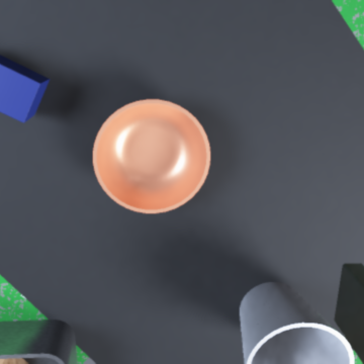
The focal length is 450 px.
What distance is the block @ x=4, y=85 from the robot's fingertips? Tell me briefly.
27.0 centimetres, roughly.
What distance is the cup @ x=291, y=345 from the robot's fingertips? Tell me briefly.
37.7 centimetres, roughly.
